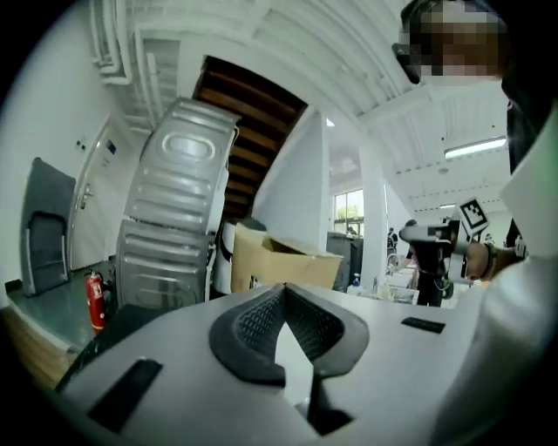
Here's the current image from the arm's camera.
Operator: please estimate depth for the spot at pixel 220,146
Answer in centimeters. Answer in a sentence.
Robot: It's roughly 71.6 cm from the lens.
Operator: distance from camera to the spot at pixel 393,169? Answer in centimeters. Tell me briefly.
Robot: About 234.7 cm.
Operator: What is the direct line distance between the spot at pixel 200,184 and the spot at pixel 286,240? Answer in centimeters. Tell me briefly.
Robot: Close to 73.5 cm.
